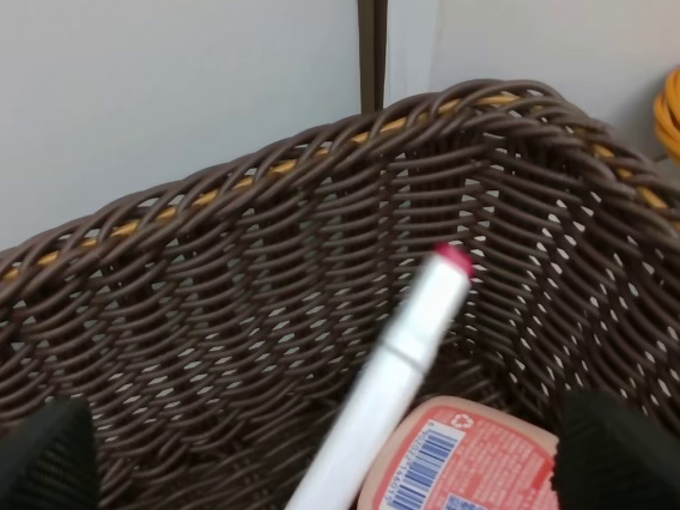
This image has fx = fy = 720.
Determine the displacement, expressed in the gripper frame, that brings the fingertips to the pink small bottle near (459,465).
right by 39mm / down by 57mm / forward by 56mm

